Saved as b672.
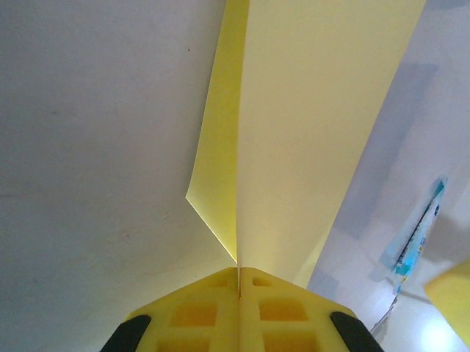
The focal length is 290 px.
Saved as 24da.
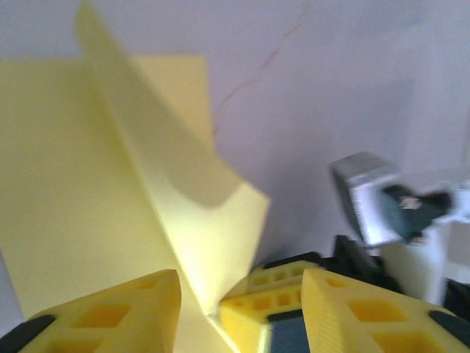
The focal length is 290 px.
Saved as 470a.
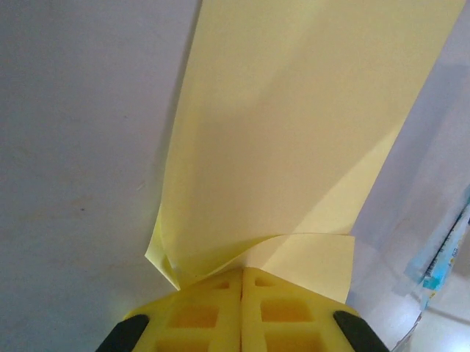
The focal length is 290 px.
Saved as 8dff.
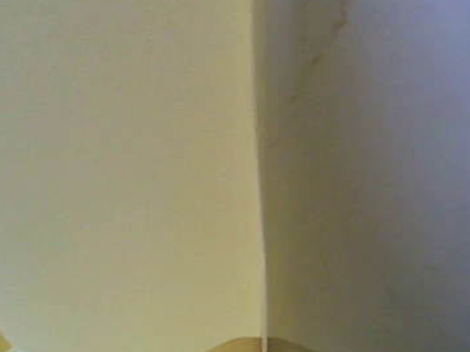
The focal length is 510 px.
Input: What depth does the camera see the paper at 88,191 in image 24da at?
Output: about 11.8 cm
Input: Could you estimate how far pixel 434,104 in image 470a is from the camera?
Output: about 14.6 cm
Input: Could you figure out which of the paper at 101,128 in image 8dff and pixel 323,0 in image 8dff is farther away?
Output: the paper at 101,128 in image 8dff
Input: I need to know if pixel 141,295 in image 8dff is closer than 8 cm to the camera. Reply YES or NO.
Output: NO
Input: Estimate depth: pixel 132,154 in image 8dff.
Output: about 11.1 cm
